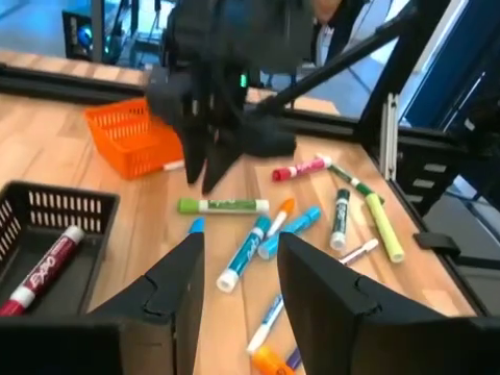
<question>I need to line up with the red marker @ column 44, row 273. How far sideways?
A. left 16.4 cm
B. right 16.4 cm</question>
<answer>A. left 16.4 cm</answer>
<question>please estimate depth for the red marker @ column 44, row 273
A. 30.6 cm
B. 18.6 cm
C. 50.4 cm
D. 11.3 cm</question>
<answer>A. 30.6 cm</answer>
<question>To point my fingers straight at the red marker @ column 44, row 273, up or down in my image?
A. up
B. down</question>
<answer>B. down</answer>
